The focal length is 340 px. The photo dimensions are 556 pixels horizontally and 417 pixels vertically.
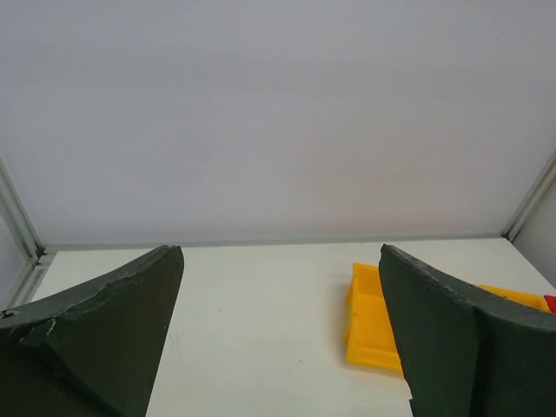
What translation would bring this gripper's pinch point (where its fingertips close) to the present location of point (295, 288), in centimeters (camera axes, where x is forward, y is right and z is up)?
(55.3, 3.6, -14.0)

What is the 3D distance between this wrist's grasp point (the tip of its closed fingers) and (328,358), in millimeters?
502

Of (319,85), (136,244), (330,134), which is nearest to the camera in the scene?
(319,85)

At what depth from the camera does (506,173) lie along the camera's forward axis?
0.804 m

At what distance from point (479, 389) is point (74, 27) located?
0.651m

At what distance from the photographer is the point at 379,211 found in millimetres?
820

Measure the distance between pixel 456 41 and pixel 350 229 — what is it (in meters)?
0.447

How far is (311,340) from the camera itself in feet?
2.004

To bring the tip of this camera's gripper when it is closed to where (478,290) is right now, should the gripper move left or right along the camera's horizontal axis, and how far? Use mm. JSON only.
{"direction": "right", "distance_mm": 55}

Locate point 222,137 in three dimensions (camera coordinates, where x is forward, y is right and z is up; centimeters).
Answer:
(65.5, -10.7, 14.3)

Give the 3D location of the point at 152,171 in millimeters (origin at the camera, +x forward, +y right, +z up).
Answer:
(677, -251, 81)

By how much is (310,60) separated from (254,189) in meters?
0.281

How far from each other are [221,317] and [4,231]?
1.543 feet

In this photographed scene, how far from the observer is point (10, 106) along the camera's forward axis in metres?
0.568

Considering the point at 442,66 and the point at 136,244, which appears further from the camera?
the point at 136,244

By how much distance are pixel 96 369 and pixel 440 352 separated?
0.292ft

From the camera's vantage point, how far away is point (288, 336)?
2.008 ft

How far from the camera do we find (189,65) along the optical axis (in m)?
0.570

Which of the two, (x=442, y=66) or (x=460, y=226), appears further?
(x=460, y=226)

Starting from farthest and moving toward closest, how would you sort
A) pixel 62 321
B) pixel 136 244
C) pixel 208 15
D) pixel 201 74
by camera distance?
1. pixel 136 244
2. pixel 201 74
3. pixel 208 15
4. pixel 62 321

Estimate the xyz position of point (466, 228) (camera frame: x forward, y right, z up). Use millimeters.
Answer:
(898, 498, -45)

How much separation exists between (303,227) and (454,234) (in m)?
0.420

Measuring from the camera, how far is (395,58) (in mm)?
609

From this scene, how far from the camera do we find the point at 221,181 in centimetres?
71.2

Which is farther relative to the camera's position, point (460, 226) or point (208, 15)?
point (460, 226)

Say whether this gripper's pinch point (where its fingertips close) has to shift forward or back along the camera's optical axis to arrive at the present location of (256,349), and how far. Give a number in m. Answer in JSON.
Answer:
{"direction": "forward", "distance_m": 0.438}

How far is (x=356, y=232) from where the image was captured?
0.852 metres
